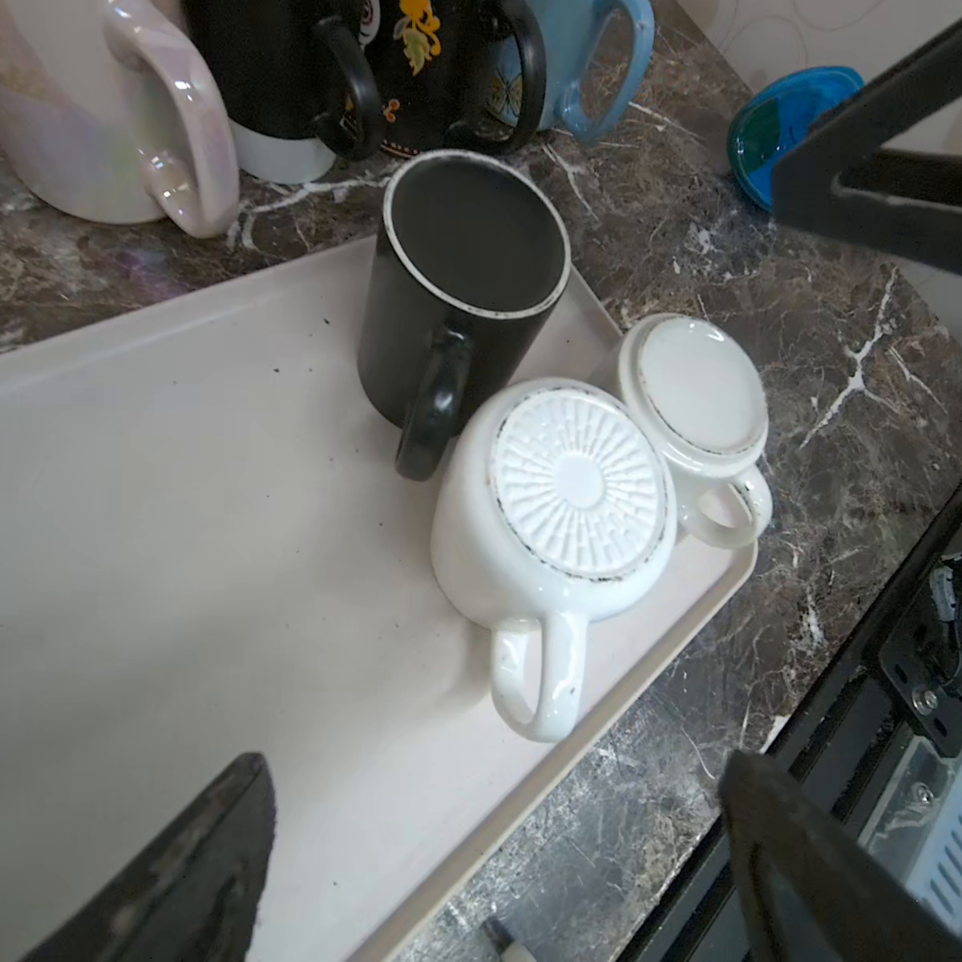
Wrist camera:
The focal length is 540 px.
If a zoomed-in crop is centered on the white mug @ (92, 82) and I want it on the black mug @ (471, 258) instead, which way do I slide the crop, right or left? right
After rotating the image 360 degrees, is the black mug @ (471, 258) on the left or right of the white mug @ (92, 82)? right
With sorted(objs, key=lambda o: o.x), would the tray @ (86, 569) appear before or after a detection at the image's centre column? before
